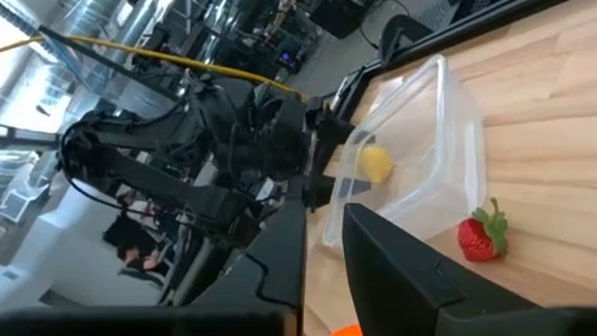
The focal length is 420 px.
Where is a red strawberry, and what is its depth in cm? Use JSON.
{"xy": [480, 231], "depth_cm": 30.4}
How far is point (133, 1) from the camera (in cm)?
426.8
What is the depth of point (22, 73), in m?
3.792
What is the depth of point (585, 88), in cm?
31.3
